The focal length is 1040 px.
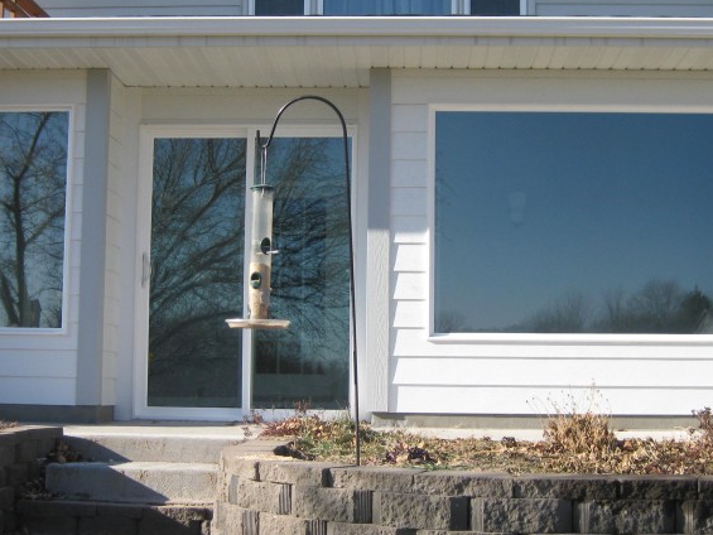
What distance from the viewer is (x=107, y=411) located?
7.37m

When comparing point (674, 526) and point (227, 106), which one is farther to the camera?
point (227, 106)

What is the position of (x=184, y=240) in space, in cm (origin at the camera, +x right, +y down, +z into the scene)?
(-131, -21, 797)

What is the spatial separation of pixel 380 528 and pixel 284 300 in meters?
4.21

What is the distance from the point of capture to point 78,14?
9228mm

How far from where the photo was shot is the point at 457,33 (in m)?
6.72

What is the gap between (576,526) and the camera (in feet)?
12.2

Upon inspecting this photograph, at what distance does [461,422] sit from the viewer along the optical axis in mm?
7016

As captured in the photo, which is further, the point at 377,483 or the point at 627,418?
the point at 627,418

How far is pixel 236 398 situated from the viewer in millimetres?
7758

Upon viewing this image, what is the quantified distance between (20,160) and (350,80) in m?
2.43

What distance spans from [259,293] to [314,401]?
3101mm

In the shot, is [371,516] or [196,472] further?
[196,472]

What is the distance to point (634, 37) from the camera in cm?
669

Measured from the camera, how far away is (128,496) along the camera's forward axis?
18.6ft

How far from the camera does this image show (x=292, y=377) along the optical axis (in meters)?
7.78

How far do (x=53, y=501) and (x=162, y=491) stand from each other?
565 millimetres

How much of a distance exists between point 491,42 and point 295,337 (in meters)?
2.61

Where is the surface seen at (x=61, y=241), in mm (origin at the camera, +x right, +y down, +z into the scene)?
(-2068, -182, 7319)

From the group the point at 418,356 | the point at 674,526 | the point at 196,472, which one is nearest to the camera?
the point at 674,526

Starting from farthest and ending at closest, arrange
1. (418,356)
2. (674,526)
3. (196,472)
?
(418,356) → (196,472) → (674,526)

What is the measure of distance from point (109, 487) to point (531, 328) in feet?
9.96

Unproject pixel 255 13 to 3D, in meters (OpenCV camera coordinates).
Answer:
(-0.89, -2.24, 9.16)
